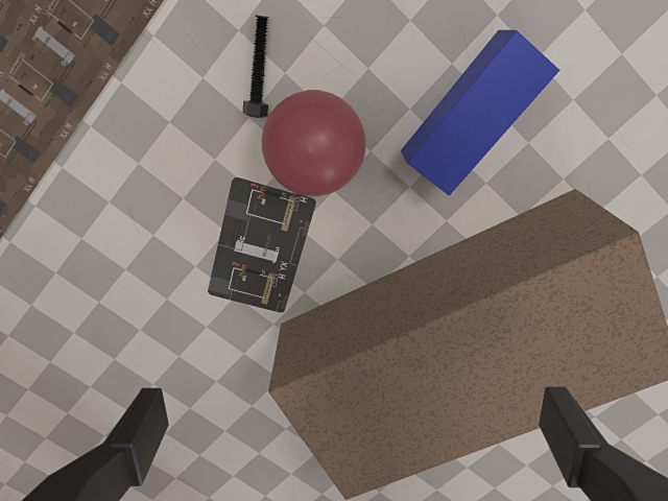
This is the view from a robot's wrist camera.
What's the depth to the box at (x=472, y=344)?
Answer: ~27.7 cm
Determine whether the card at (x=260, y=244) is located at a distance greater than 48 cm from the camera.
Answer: no
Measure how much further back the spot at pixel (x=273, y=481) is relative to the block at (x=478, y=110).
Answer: ~15.1 cm
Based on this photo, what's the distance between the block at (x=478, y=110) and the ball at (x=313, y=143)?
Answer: ~9.0 cm
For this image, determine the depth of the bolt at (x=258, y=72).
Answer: ~28.3 cm
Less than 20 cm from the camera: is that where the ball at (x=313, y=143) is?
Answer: no
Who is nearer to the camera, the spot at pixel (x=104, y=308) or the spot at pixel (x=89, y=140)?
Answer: the spot at pixel (x=89, y=140)
